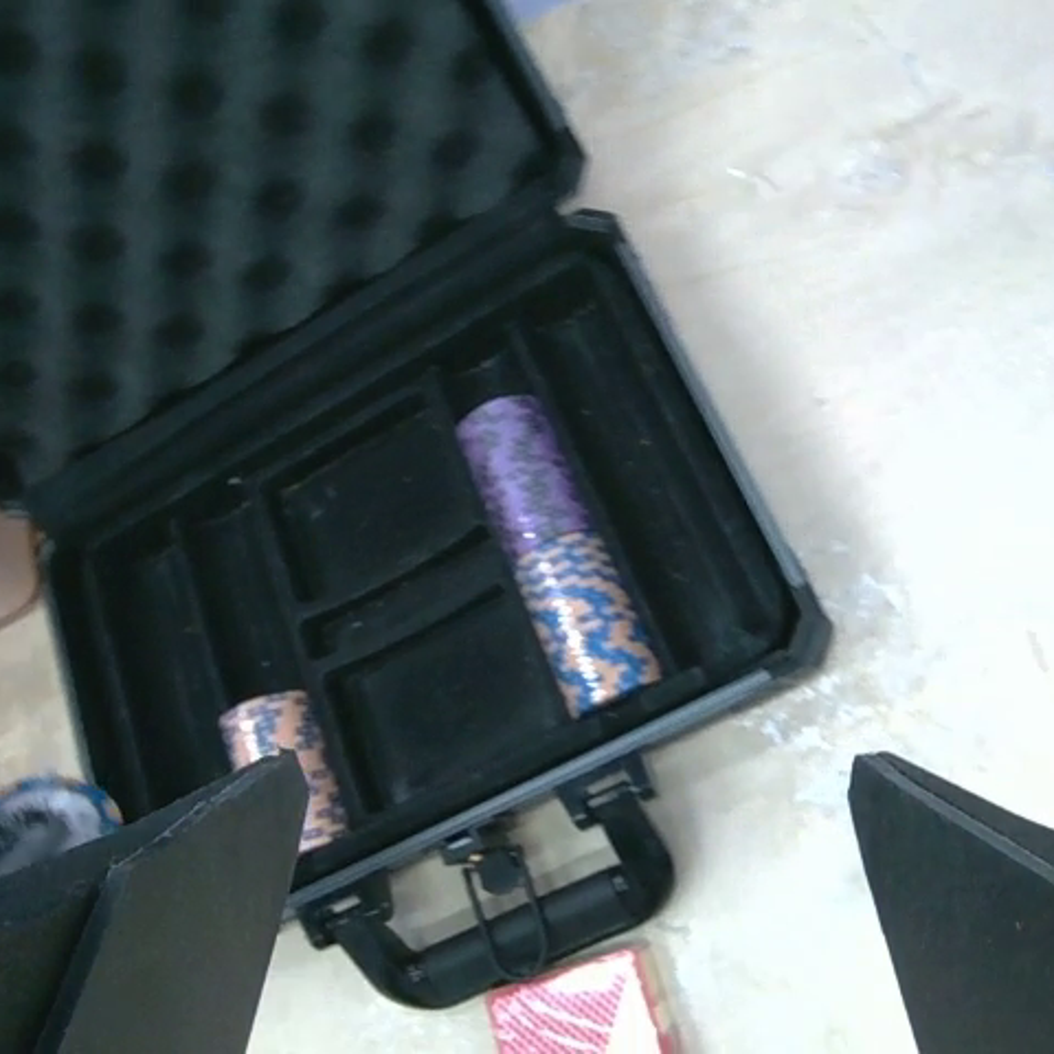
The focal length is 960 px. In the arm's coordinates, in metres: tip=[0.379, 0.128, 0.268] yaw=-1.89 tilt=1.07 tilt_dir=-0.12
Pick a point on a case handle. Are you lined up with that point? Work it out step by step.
Case handle: pixel (519, 943)
Going straight down, the gripper lands at: (802, 808)
Gap right in the image ~ -0.110 m
Gap up in the image ~ -0.049 m
Image right, in the arm's axes = (cos(yaw), sin(yaw)) = (cos(-1.89), sin(-1.89)) = (-0.314, -0.949)
Image up, in the arm's axes = (-sin(yaw), cos(yaw)) = (0.949, -0.314)
Move = gap right * image right + gap up * image up = -0.110 * (-0.314, -0.949) + (-0.049) * (0.949, -0.314) = (-0.012, 0.120) m
New position = tip + move = (0.379, 0.128) + (-0.012, 0.120) = (0.367, 0.248) m
Distance to move = sqrt((-0.012)**2 + 0.120**2) = 0.121 m
Lined up (within 0.02 m)? 0.121 >= 0.02, so no
